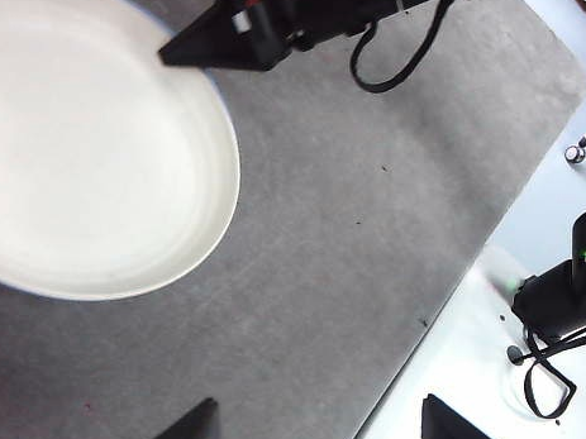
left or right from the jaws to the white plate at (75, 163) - left
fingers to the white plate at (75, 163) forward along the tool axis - 10 in
